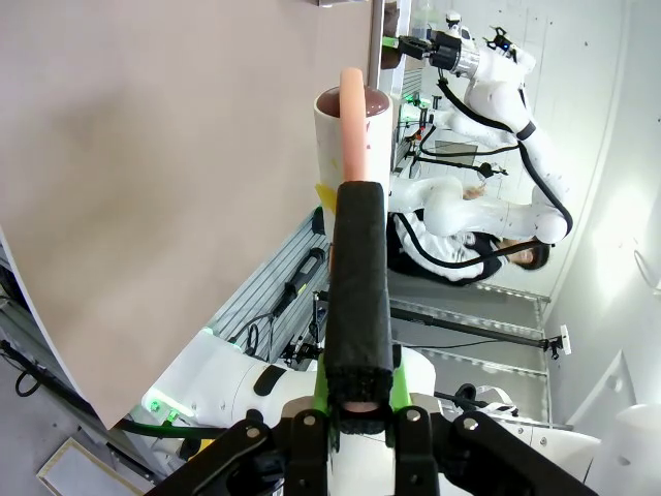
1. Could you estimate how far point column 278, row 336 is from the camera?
93.7 centimeters.
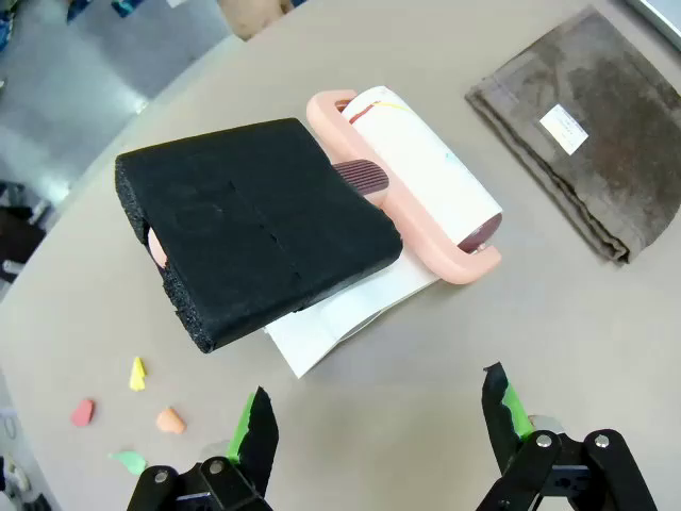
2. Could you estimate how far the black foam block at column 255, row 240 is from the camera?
12.6 centimeters.
